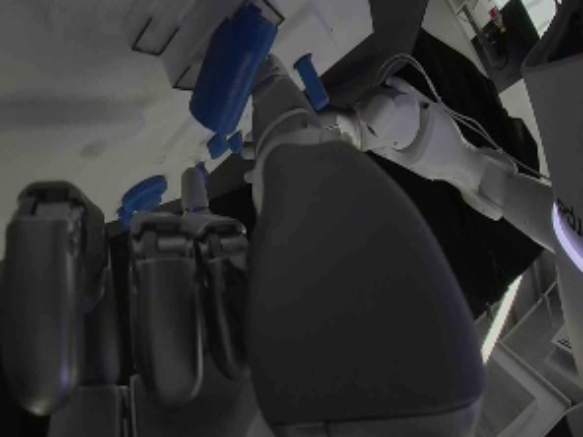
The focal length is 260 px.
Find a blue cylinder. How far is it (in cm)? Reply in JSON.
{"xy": [243, 40], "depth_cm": 12.7}
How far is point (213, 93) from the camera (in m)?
0.132
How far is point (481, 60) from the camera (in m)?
1.232
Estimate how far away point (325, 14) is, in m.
0.210
